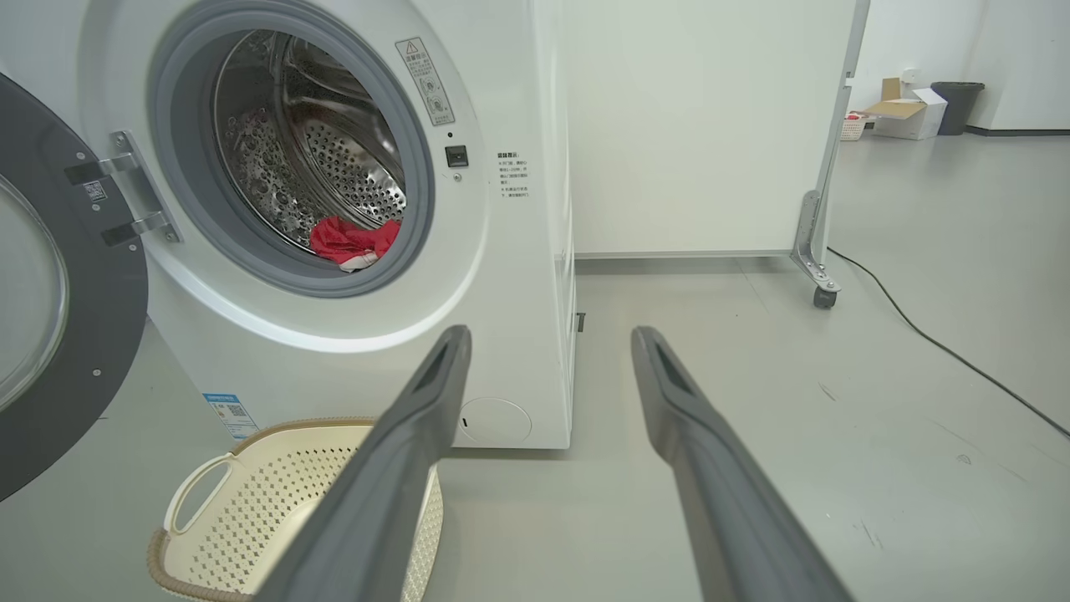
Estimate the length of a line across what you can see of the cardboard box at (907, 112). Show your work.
True size ≈ 33.5 cm
Edge pixels: (878, 103), (940, 123)
Size in pixels = √((940 − 878)² + (123 − 103)²) = 65 px
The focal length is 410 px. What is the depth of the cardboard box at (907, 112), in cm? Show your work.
Depth = focal length × true size / size in pixels = 410 × 33.5 / 65 = 211.3 cm
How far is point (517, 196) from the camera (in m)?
0.404
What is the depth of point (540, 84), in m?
0.352
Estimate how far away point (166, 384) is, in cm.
84.9
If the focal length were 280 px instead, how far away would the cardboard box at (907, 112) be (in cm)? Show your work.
Depth = focal length × true size / size in pixels = 280 × 33.5 / 65 = 144.3 cm
